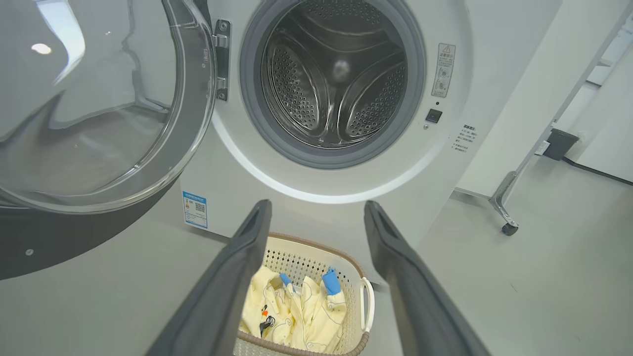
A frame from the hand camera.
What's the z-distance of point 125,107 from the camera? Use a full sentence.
The estimated depth of point 125,107 from the camera is 29.9 cm.

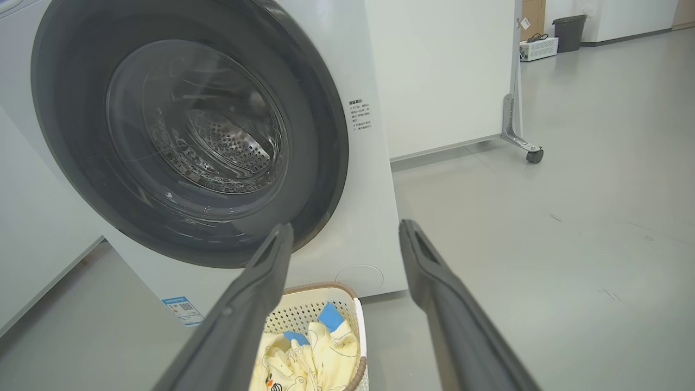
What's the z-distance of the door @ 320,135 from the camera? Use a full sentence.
The estimated depth of the door @ 320,135 from the camera is 39.7 cm.

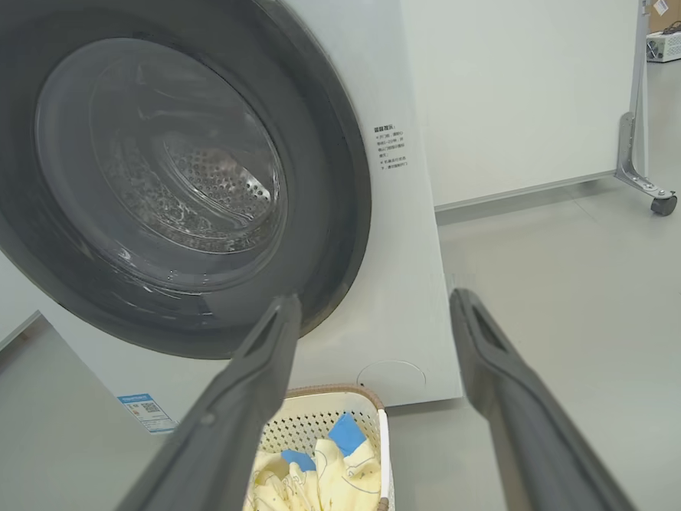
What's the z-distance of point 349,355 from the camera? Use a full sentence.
The estimated depth of point 349,355 from the camera is 55.6 cm.

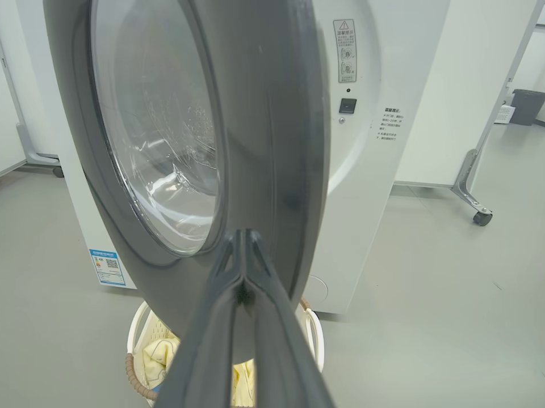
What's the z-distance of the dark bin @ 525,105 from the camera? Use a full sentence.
The estimated depth of the dark bin @ 525,105 from the camera is 279.2 cm.

